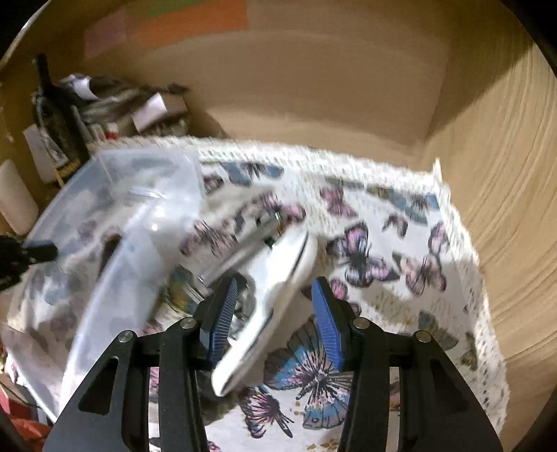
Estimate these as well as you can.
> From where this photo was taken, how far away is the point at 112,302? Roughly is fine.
The point at 112,302 sits about 111 mm away.
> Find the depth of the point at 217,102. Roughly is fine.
Looks like 315 mm.
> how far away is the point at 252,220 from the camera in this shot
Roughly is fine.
Somewhere near 231 mm.
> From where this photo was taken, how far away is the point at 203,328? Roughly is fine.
I'd say 72 mm.
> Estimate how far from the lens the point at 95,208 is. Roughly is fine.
235 mm or so.
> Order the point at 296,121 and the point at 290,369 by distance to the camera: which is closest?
Closer: the point at 290,369
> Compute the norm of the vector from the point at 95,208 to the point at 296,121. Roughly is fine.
My estimate is 345 mm.
